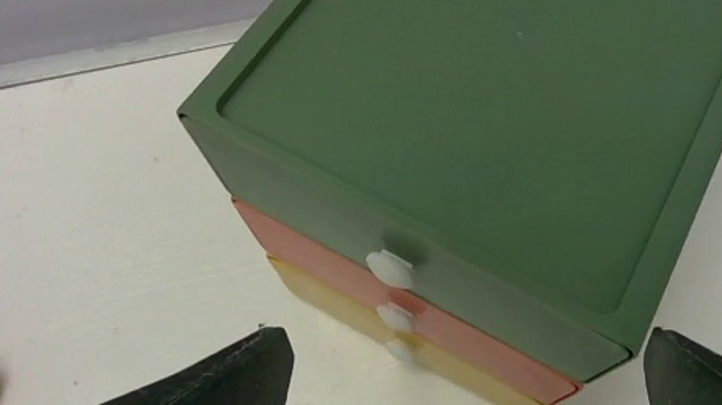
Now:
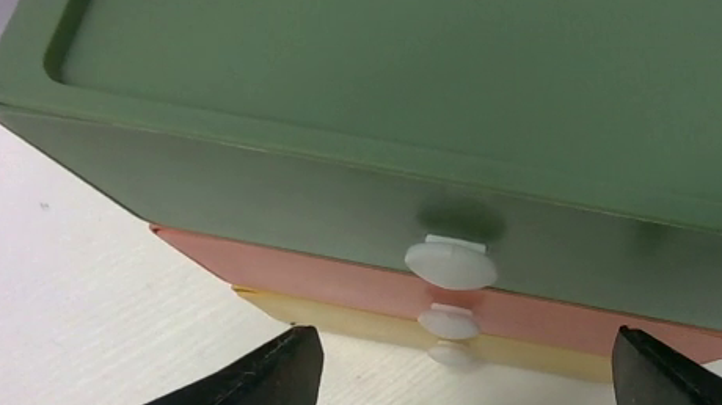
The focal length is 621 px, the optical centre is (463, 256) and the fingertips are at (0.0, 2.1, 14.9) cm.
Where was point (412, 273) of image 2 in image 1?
[369, 270]
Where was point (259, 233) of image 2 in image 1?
[295, 220]
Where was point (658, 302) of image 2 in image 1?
[519, 337]
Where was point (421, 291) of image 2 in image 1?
[383, 289]
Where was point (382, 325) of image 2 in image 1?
[354, 310]
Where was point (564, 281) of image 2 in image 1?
[461, 304]
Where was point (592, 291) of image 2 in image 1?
[478, 316]
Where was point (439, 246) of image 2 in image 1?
[387, 257]
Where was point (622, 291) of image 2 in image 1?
[498, 323]
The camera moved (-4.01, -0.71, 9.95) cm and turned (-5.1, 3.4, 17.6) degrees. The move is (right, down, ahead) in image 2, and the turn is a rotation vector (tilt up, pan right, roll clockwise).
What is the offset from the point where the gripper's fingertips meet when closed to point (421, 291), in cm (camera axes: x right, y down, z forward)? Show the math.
Same point in image 1: (383, 289)
Lens distortion: small
Without the rotation = (383, 289) rotated by (5.1, -3.4, -17.6) degrees = (351, 263)
Parallax in x = 351 - 421 = -70 px
Pixels from centre = 351 - 463 = -112 px
Depth = (focal length * move right - pixels from centre * move ahead) / parallax = (621 * (-4.01) - (-112) * 9.95) / (-70) = (-2490.21 - (-1114.4)) / (-70) = -1375.81 / (-70) = 19.7 cm
Right of the camera = (x - centre x) * depth / focal length = (421 - 463) * 19.7 / 621 = -1.3 cm
Down from the camera = (y - centre y) * depth / focal length = (291 - 256) * 19.7 / 621 = 1.1 cm
From the fingertips = (right, down, depth) - fingertips = (-1.3, 1.1, 19.7) - (0.0, 2.1, 14.9) = (-1.3, -1.0, 4.8) cm
Between the fingers? no
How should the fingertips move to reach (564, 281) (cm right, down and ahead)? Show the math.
Same point in image 1: (461, 304)
Lens distortion: small
Without the rotation = (461, 304) rotated by (5.1, -3.4, -17.6) degrees = (431, 253)
Parallax in x = 431 - 564 = -133 px
Pixels from centre = 431 - 463 = -32 px
Depth = (focal length * move right - pixels from centre * move ahead) / parallax = (621 * (-4.01) - (-32) * 9.95) / (-133) = (-2490.21 - (-318.4)) / (-133) = -2171.81 / (-133) = 16.3 cm
Right of the camera = (x - centre x) * depth / focal length = (564 - 463) * 16.3 / 621 = 2.7 cm
Down from the camera = (y - centre y) * depth / focal length = (281 - 256) * 16.3 / 621 = 0.7 cm
From the fingertips = (right, down, depth) - fingertips = (2.7, 0.7, 16.3) - (0.0, 2.1, 14.9) = (2.7, -1.4, 1.4) cm
Between the fingers? no
